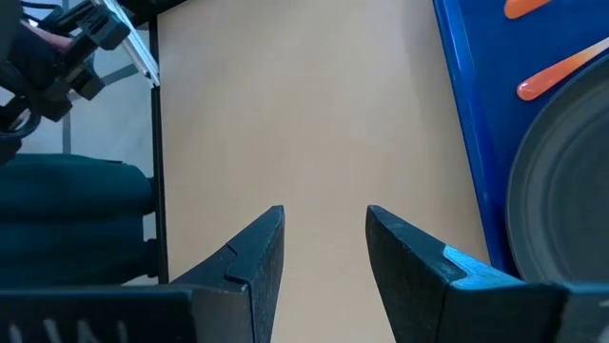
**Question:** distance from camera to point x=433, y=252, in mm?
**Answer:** 72 millimetres

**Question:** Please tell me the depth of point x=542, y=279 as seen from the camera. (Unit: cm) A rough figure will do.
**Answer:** 22 centimetres

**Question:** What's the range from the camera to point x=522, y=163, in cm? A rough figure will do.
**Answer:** 22 centimetres

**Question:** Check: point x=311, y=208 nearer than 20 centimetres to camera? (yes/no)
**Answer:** no

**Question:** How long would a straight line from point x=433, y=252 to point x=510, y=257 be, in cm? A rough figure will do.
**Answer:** 21 centimetres

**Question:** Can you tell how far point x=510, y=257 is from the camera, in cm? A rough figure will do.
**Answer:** 23 centimetres

